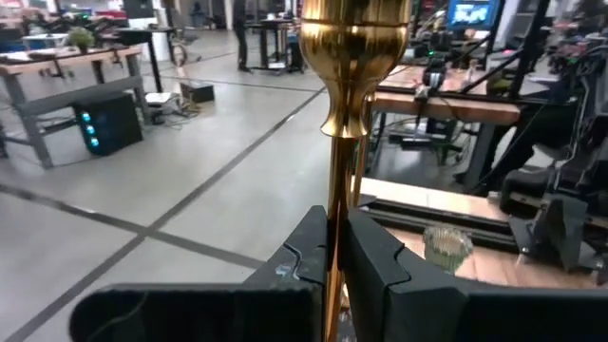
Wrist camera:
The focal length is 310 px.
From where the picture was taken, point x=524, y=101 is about 1.41 metres away.
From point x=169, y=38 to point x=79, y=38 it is 1.22 metres.
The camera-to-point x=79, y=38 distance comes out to 2.74 metres.
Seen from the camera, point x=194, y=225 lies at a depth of 1.95 metres.
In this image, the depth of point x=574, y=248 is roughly 0.30 metres.
